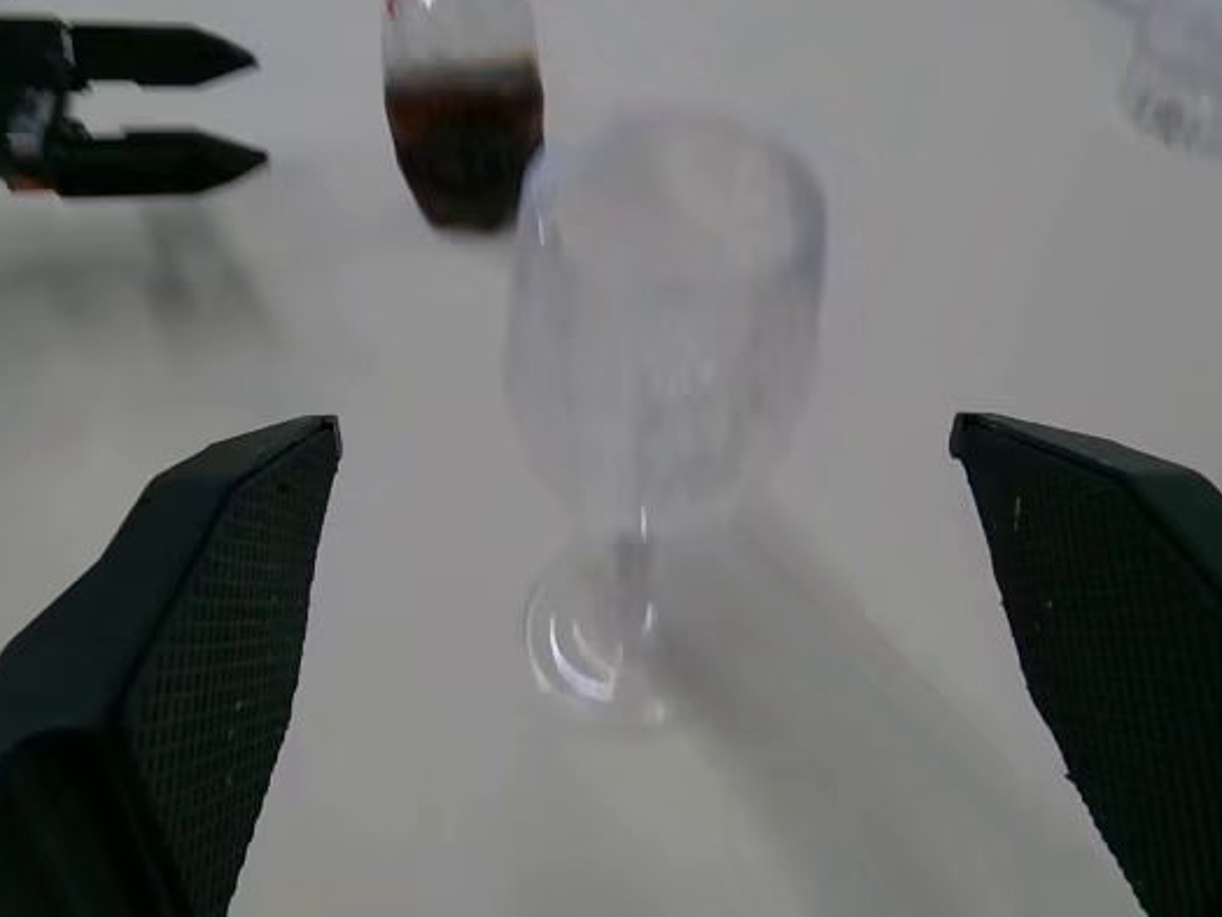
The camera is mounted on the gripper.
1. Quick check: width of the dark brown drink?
roughly 63mm
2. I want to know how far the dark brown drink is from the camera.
roughly 390mm
